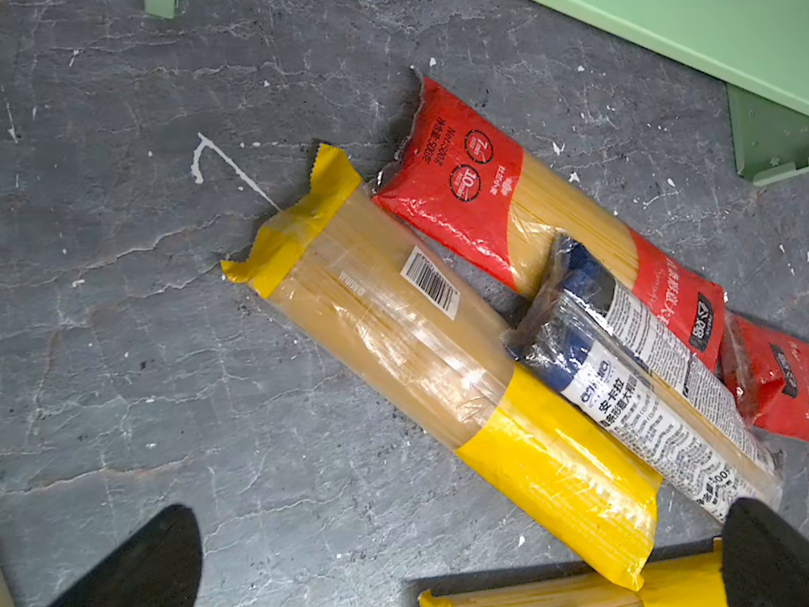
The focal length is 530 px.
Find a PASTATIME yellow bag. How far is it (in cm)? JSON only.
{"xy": [339, 265], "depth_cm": 27.3}
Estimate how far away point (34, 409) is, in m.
0.225
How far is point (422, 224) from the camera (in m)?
0.314
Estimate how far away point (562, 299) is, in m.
0.324
